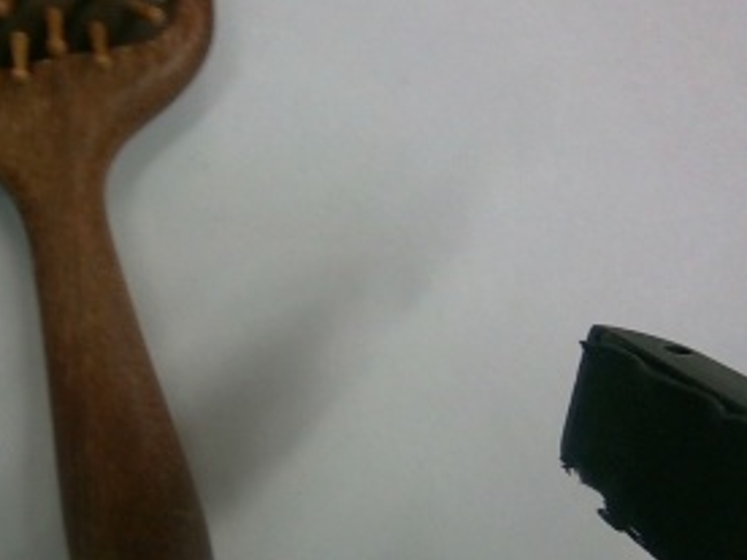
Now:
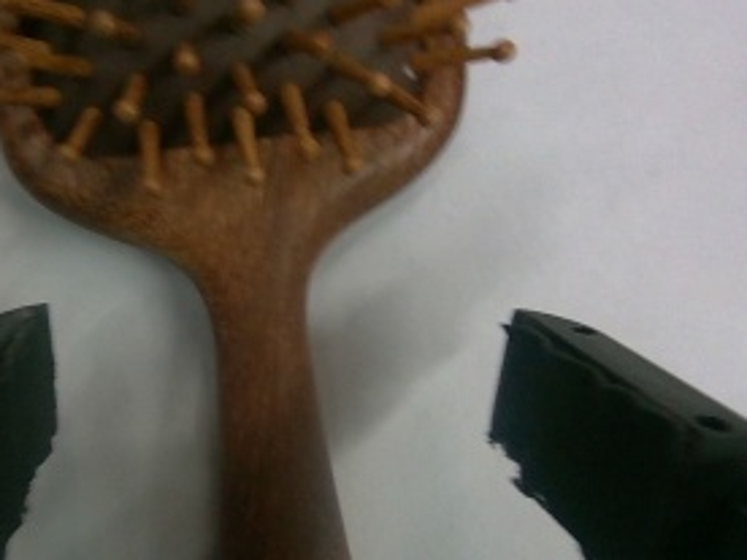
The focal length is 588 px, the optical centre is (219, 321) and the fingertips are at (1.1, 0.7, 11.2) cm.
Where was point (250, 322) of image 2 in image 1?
[50, 211]
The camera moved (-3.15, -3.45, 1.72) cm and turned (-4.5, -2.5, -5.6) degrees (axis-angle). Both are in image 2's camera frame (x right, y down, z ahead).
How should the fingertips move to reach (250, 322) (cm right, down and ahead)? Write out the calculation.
In image 1: (50, 211)
Lens distortion: small
Corrected for the turn = (50, 211) rotated by (4.5, 2.5, 5.6) degrees = (88, 149)
Shift in y = 149 − 322 = -173 px
Pixels from centre = 149 − 321 = -172 px
Depth = (focal length × move down − pixels from centre × move ahead) / shift = (588 × (-3.45) − (-172) × 1.72) / (-173) = (-2028.6 − (-295.84)) / (-173) = -1732.76 / (-173) = 10.0 cm
Right of the camera = (x − centre x) × depth / focal length = (250 − 219) × 10.0 / 588 = 0.5 cm
Down from the camera = (y − centre y) × depth / focal length = (322 − 321) × 10.0 / 588 = 0.0 cm
Offset = (right, down, depth) − fingertips = (0.5, 0.0, 10.0) − (1.1, 0.7, 11.2) = (-0.6, -0.7, -1.2) cm
Would the fingertips close on that exact spot? maybe
